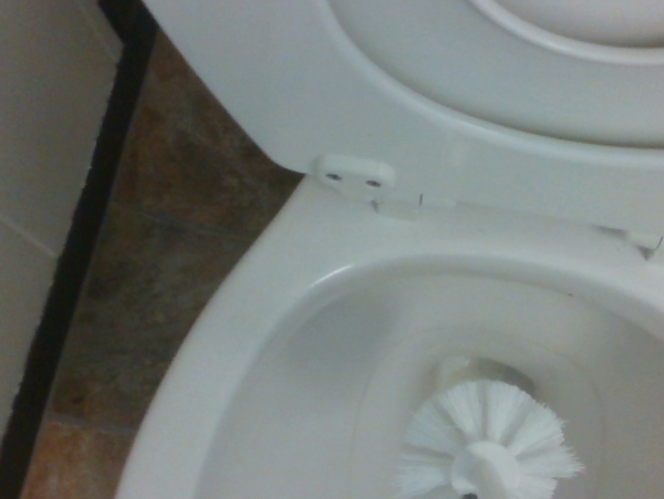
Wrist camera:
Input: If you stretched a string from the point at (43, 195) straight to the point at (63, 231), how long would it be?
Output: ~56 mm
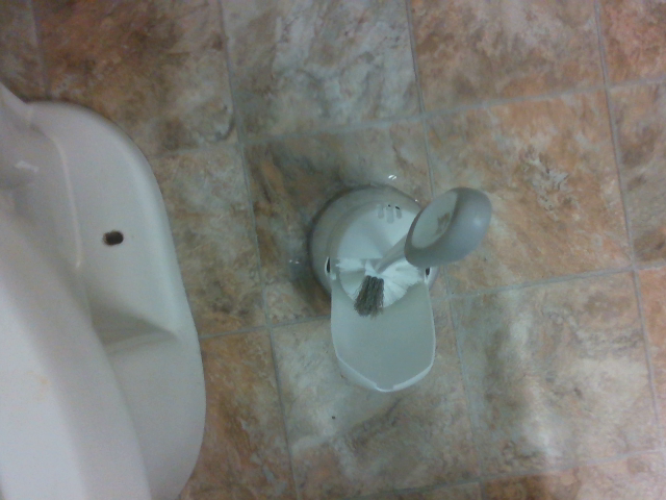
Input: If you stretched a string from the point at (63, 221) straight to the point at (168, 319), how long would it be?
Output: ~145 mm
